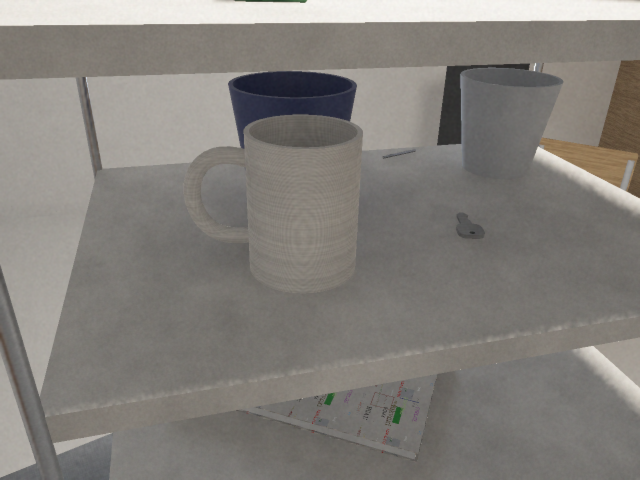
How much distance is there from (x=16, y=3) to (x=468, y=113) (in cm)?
35.5

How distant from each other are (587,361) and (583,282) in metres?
0.208

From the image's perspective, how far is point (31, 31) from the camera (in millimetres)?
163

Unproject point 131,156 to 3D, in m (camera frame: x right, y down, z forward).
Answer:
(-1.247, -0.553, 3.586)

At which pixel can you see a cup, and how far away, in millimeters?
(504, 119), 449 millimeters

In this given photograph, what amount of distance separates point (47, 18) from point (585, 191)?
42.4 cm

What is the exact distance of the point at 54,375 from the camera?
24.9cm

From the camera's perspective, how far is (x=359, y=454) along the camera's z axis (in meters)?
0.401

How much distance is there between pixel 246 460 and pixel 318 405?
0.229 ft

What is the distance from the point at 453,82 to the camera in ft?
8.474

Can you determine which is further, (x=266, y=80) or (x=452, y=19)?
(x=266, y=80)

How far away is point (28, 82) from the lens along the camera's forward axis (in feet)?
10.642

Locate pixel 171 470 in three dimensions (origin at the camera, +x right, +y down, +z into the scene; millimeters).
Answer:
(-106, 164, 386)

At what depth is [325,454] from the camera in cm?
40.1

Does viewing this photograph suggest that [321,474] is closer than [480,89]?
Yes

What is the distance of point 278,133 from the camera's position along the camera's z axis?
0.330 metres

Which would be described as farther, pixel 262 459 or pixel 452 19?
pixel 262 459

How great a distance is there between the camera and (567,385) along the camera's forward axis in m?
0.471
